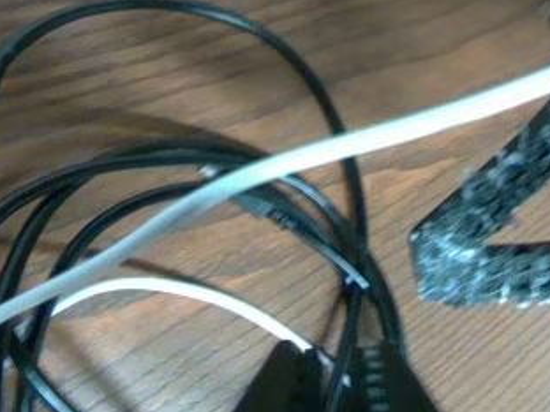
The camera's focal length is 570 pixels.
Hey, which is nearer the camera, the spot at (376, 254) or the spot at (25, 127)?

the spot at (25, 127)

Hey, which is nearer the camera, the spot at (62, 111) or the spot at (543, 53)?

the spot at (62, 111)

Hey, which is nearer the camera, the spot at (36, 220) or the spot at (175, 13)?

the spot at (36, 220)

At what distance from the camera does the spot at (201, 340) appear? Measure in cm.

approx. 19.7 cm

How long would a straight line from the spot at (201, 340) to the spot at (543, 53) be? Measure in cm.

approx. 22.6 cm

